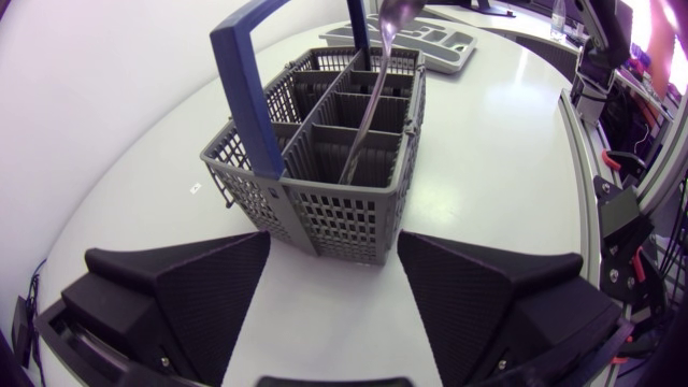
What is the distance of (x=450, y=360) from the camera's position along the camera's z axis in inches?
2.42

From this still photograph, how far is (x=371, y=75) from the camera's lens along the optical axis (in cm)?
24.0

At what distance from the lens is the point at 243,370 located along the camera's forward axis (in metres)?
0.155

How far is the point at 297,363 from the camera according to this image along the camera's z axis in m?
0.159

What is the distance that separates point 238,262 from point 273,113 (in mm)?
198

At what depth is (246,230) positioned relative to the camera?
0.853 ft

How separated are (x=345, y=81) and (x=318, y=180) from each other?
105mm

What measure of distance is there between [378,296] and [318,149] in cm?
13.6

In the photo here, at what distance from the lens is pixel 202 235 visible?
10.32 inches

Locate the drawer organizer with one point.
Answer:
(436, 40)

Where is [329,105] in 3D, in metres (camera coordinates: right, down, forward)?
(-0.004, -0.061, 0.207)

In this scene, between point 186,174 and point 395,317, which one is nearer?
point 395,317

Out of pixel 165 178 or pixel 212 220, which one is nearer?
pixel 212 220

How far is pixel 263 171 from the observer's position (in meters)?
0.138

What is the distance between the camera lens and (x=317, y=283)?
20.9cm

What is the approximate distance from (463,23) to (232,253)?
115.8cm

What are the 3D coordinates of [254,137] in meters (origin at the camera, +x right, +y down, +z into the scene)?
(-0.042, -0.020, 0.122)

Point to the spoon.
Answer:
(376, 94)

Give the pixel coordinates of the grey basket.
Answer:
[334,219]

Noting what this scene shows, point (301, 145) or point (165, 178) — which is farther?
point (165, 178)
